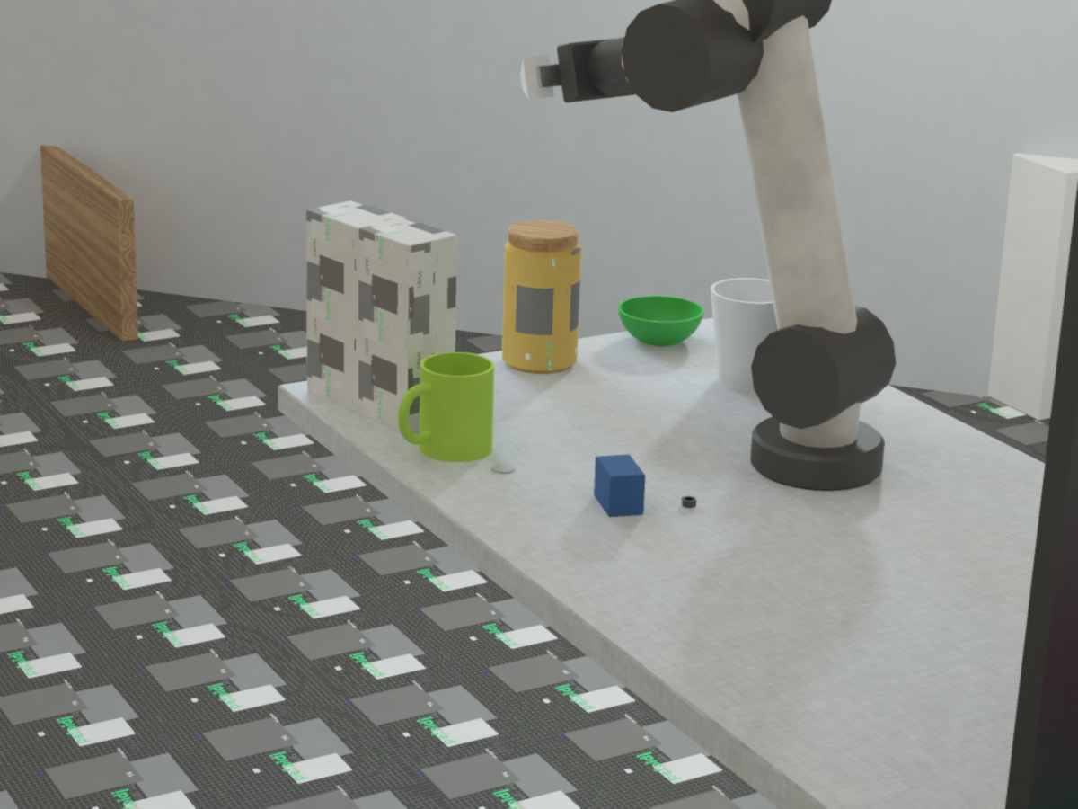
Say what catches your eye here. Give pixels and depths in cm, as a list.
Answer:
- block [619, 485]: 206.0 cm
- bowl [660, 318]: 257.5 cm

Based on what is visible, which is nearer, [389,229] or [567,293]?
[389,229]

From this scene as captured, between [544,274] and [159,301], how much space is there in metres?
3.28

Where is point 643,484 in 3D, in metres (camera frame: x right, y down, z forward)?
(0.095, 0.072, 2.066)

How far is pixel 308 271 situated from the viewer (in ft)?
7.57

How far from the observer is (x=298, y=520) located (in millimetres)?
4303

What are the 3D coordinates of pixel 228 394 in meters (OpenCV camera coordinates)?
(-0.674, -0.022, 4.938)

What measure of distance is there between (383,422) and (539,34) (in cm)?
295.3

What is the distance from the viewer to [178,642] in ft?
12.50

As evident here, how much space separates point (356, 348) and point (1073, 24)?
2888 mm

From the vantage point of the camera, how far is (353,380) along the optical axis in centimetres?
229.3

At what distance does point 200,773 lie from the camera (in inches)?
134.04

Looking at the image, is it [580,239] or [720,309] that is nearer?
[720,309]

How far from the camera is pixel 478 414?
2176 millimetres

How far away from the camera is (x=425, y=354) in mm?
2235

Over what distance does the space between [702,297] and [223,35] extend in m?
1.28

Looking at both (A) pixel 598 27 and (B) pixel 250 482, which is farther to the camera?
(A) pixel 598 27

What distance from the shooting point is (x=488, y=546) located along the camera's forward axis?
2.00 meters
